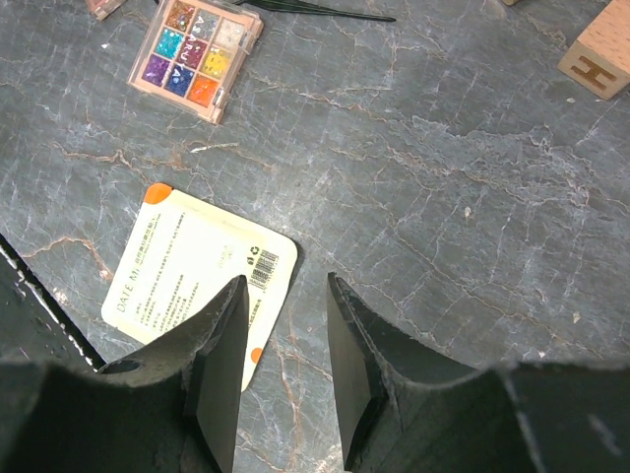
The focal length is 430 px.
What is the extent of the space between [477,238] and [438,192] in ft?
0.105

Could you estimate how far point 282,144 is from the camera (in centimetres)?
25.8

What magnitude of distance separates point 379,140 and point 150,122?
154 millimetres

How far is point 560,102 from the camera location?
0.731ft

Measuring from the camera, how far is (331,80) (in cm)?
25.2

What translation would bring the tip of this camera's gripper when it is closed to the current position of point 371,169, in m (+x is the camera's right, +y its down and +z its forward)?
(0.042, -0.055, 0.095)

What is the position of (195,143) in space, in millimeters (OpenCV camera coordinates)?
(-78, -60, 272)

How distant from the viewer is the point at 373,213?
24.2 centimetres

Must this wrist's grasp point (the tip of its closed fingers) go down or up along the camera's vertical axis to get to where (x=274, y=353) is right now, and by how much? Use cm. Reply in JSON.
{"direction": "down", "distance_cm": 5.2}

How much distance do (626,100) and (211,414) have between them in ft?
0.793

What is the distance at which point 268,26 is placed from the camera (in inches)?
10.40

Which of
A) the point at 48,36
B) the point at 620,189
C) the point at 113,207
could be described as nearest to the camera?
the point at 620,189

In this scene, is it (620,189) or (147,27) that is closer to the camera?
(620,189)

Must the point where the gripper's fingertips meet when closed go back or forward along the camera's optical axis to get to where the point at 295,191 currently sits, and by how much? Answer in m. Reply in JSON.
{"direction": "forward", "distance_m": 0.105}

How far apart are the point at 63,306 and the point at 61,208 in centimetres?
7.1

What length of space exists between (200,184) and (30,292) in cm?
15.7

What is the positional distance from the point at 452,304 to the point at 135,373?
19.4 cm

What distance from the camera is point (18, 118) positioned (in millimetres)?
310

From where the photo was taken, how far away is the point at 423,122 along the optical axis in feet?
0.782

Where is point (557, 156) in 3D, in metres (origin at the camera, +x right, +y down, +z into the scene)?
(0.123, -0.041, 0.222)

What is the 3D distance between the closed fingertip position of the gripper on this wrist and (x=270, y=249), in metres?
0.106

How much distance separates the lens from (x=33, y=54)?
310mm

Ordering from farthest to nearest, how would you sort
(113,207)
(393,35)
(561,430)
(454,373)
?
(113,207)
(393,35)
(454,373)
(561,430)

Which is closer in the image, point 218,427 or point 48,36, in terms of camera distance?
point 218,427

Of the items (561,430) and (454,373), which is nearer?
(561,430)

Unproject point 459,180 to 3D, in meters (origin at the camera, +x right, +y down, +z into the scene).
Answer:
(0.077, -0.030, 0.233)

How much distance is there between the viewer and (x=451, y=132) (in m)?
0.235
